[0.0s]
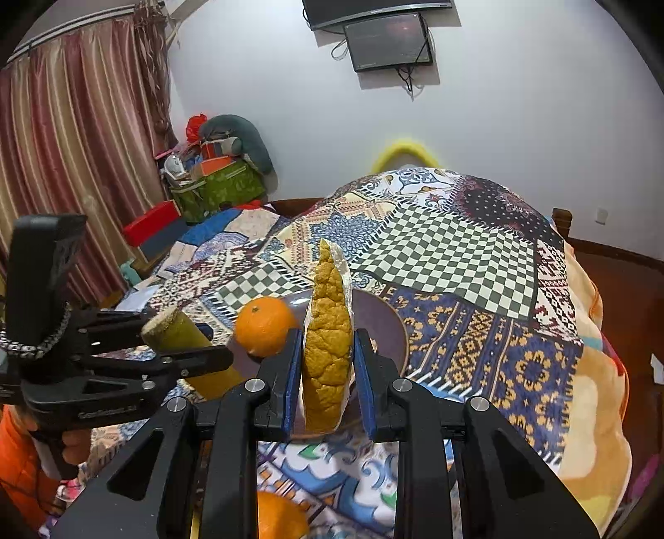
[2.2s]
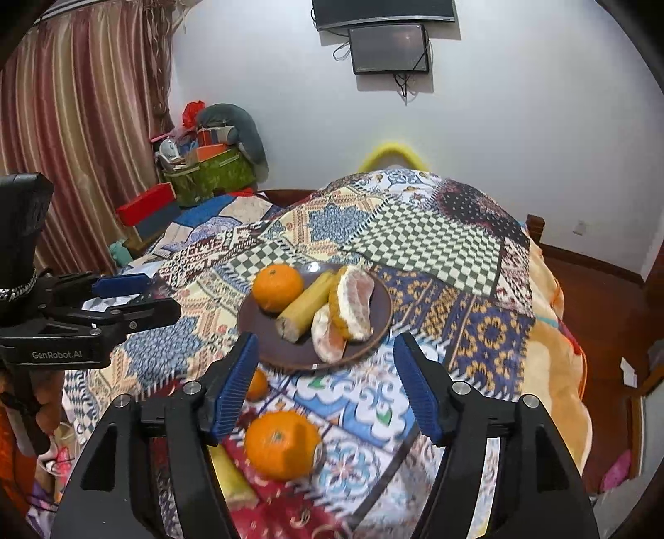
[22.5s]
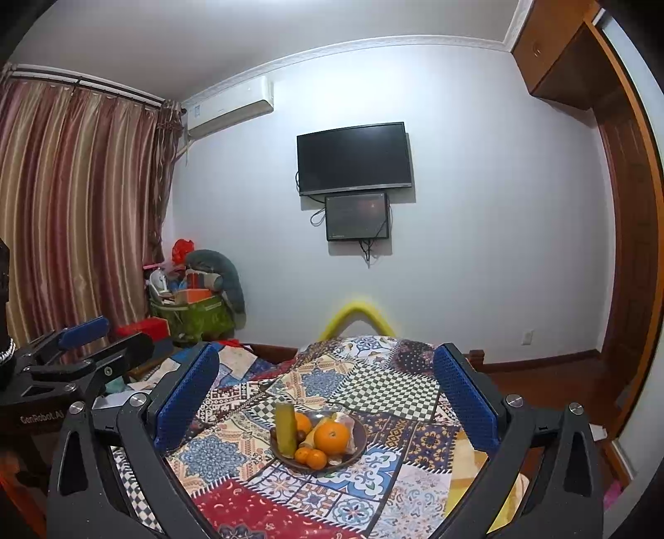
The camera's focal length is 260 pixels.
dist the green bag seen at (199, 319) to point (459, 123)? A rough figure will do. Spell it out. two hundred eighteen centimetres
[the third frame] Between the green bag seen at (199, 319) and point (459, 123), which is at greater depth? the green bag seen at (199, 319)
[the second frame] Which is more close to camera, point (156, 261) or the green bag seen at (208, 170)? point (156, 261)
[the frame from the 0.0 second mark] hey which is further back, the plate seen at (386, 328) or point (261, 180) point (261, 180)
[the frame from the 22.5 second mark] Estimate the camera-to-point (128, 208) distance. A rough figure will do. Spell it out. one hundred fifty-three centimetres
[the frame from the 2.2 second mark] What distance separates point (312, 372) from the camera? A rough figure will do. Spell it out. twenty-five centimetres
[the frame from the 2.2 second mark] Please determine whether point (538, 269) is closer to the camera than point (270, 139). yes
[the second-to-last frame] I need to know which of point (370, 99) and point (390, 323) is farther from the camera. point (370, 99)
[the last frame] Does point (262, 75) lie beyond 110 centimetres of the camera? yes
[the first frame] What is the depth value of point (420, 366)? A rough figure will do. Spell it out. twenty-one centimetres
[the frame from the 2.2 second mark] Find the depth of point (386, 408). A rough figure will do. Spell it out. twenty-one centimetres
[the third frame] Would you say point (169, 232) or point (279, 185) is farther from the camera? point (169, 232)
